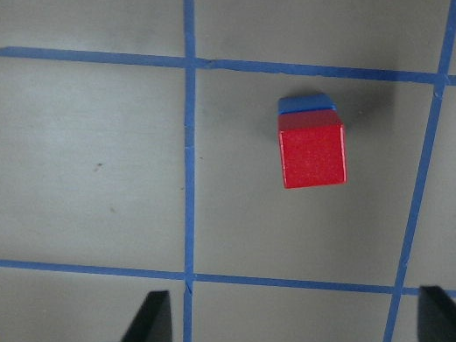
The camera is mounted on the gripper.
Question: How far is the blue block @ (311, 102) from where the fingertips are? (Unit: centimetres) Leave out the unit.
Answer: 23.0

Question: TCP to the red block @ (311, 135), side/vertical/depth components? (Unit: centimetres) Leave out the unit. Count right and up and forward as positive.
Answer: [2.4, 5.3, 14.9]

